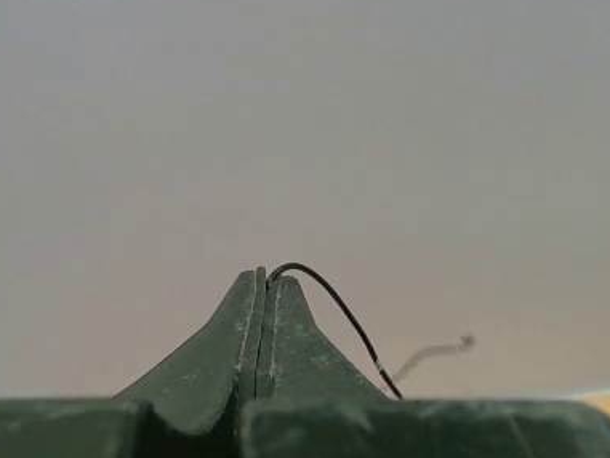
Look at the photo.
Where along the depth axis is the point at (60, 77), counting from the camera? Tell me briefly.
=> 52.3 centimeters from the camera.
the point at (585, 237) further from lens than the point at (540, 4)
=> Yes
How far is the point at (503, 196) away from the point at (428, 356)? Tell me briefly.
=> Looks like 21.1 centimeters.
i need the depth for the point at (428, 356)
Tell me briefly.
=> Roughly 73.8 centimeters.
